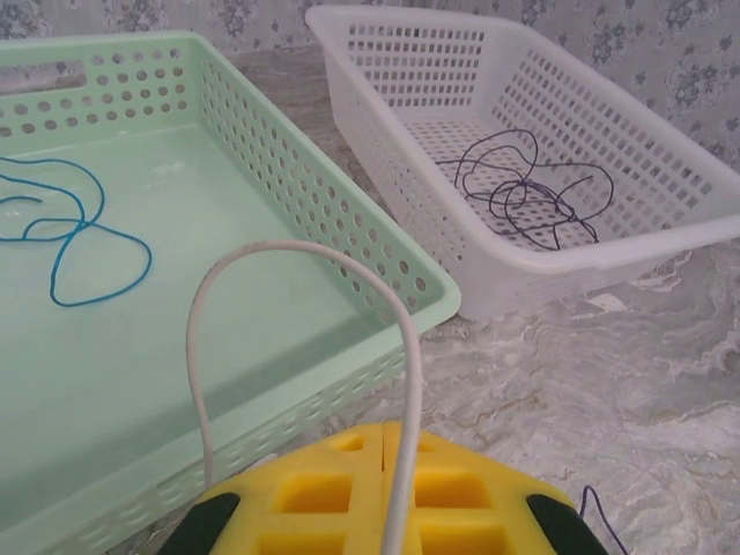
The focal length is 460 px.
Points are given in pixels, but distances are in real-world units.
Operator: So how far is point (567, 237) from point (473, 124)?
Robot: 0.194 meters or so.
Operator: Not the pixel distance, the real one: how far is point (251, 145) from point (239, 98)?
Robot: Around 0.035 meters.
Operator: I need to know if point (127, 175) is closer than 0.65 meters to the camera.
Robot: yep
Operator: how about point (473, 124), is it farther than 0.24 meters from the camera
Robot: yep
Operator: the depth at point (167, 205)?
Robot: 0.348 meters.
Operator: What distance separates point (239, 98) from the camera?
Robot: It's about 0.347 meters away.
